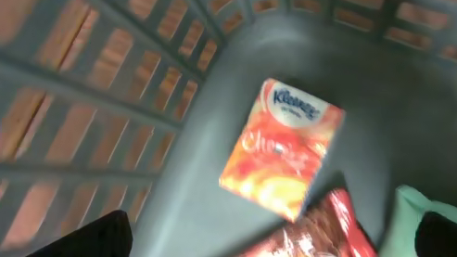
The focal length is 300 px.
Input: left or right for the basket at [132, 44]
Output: Left
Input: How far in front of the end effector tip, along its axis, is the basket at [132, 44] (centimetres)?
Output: Roughly 6.6 cm
